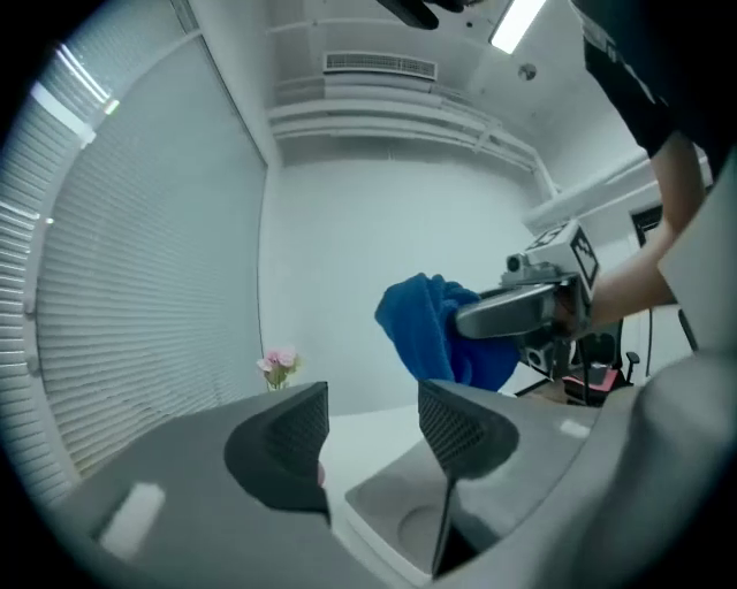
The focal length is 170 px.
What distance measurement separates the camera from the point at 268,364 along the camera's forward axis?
1.446ft

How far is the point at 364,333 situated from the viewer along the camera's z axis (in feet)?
3.89

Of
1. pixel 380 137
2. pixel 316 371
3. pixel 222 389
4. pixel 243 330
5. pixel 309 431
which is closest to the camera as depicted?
pixel 309 431

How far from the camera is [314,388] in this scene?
0.08 meters

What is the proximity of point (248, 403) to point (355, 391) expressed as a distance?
4.060ft

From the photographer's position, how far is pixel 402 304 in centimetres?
13.9

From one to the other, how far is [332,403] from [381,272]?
3.308 ft

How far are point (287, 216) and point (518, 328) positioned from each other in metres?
1.50

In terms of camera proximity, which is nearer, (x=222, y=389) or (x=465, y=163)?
(x=222, y=389)

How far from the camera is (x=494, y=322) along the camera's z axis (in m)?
0.12

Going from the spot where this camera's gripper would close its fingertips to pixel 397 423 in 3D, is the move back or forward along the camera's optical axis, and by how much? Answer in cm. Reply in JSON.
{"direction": "forward", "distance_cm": 39.9}

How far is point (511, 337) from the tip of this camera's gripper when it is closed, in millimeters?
113

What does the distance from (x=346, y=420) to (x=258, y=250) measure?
3.529 ft

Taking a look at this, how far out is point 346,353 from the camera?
45.22 inches

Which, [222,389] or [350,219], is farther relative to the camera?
[350,219]

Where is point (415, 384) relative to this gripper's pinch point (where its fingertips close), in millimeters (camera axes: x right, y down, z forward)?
(320, 610, 1068)

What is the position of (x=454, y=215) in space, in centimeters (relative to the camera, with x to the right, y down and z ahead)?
(76.8, -73.3, 142.5)

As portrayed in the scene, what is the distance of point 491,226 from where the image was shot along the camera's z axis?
1476 mm

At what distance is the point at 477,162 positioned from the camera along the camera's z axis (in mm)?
1587

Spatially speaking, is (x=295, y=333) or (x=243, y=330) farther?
(x=295, y=333)

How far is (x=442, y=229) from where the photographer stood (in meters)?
1.39

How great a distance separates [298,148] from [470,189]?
5.827ft

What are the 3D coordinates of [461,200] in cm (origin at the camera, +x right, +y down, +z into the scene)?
(88.3, -92.6, 146.2)

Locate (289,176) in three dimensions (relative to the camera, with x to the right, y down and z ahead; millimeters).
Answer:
(-713, -1047, 1272)

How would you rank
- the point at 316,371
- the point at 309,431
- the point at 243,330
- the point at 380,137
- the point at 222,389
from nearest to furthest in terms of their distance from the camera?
the point at 309,431
the point at 222,389
the point at 243,330
the point at 316,371
the point at 380,137

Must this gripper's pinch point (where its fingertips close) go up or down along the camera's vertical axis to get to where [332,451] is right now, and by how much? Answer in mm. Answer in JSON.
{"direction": "down", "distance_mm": 391}

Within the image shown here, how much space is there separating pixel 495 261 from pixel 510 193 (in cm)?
107.8
